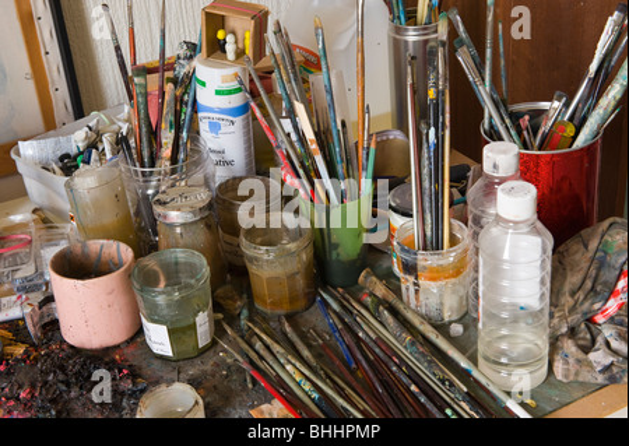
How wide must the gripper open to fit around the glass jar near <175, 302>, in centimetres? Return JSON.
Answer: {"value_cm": 6.9}
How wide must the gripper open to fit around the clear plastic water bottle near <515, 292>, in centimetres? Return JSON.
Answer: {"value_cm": 6.1}
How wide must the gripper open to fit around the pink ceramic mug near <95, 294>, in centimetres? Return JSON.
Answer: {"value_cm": 7.7}
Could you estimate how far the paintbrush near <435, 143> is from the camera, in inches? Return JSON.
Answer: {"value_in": 45.2}
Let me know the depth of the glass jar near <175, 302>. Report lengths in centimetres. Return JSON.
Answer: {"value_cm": 116.3}
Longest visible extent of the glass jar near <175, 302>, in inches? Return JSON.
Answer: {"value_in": 4.2}
